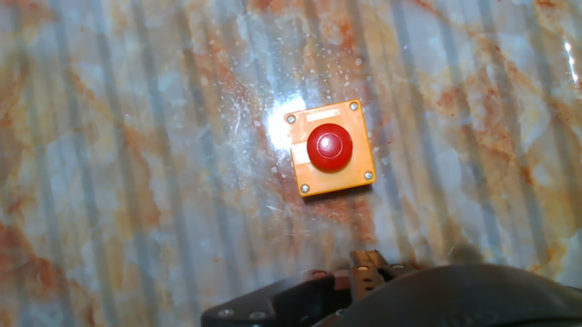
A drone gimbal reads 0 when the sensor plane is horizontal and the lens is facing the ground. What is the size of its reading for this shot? 4 deg
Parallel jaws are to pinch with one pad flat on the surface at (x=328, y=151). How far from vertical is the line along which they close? 10 deg
